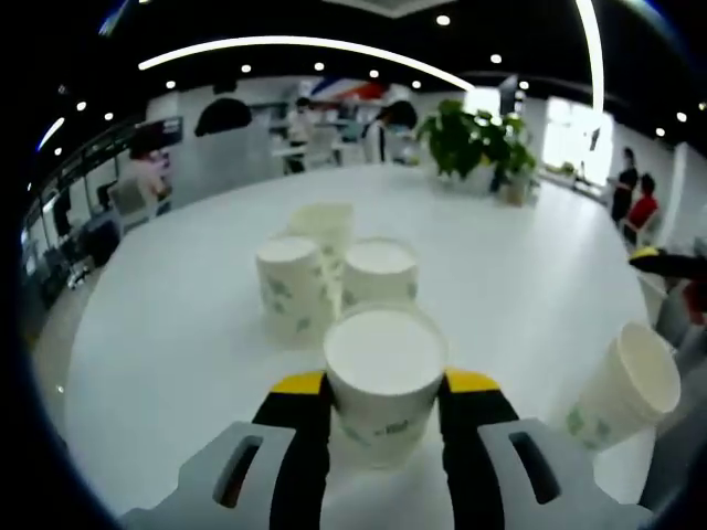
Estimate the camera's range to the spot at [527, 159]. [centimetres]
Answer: 54.2 cm.
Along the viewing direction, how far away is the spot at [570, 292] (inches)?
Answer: 10.3 in.
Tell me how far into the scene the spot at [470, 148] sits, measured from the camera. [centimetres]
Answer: 55.9 cm.
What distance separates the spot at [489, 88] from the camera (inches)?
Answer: 143.3 in.
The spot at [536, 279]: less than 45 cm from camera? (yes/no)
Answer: Yes.
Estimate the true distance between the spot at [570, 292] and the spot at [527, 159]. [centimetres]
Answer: 49.1 cm.
